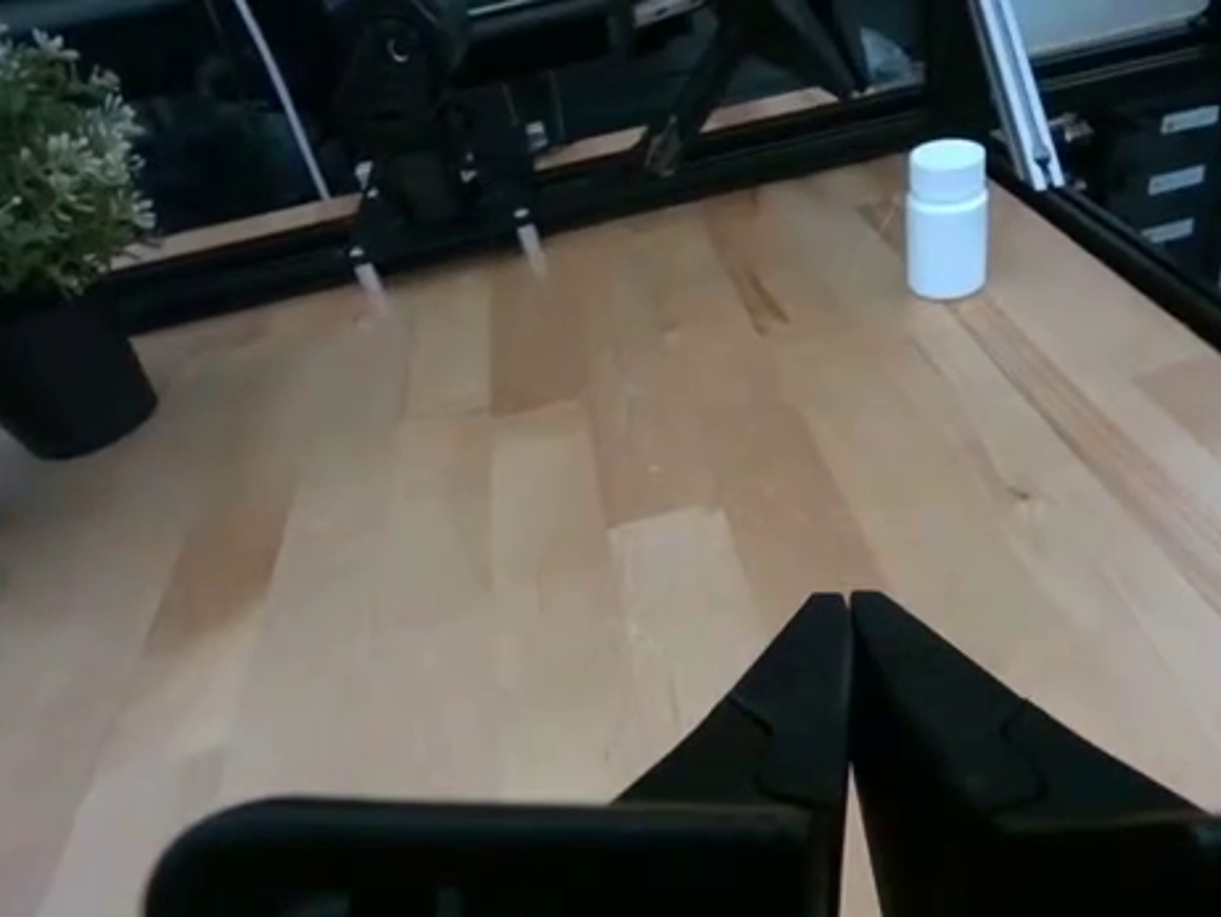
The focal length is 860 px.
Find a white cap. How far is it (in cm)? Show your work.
Location: (947, 162)
Edges: (910, 170), (984, 170)
Size in pixels = 984 - 910 = 74 px
Actual size ≈ 3.5 cm
Depth = focal length · actual size / size in pixels = 860 · 3.5 / 74 = 40.7 cm
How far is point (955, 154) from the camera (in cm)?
41.4
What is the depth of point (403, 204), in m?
0.552
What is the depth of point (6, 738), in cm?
30.8
